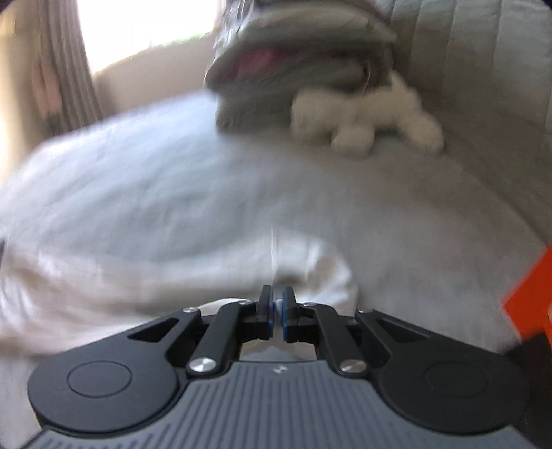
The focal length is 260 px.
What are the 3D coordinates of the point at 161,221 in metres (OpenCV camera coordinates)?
(-0.170, -0.011, 0.350)

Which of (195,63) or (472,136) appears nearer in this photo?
(472,136)

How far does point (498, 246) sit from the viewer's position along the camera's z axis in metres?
0.232

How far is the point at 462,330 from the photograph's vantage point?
0.174 m

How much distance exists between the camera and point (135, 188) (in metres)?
0.442

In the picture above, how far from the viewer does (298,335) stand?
0.091 metres

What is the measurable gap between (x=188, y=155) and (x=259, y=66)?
0.917 ft

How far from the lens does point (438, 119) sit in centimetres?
42.9

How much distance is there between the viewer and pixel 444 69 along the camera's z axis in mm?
400

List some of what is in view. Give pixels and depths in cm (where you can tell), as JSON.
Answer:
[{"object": "white cloth", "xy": [173, 276]}, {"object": "white plush toy", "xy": [366, 117], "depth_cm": 45.5}]

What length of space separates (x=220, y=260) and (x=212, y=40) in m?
2.404

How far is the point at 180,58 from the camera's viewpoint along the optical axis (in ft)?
6.116

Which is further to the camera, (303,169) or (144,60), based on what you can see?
(144,60)

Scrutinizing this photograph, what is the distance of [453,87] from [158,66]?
7.935 feet

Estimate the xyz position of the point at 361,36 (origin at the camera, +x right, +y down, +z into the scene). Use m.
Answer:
(0.211, -0.490, 0.490)

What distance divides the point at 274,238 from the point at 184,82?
2.364m

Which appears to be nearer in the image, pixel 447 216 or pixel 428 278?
pixel 428 278

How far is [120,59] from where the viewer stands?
5.571 ft
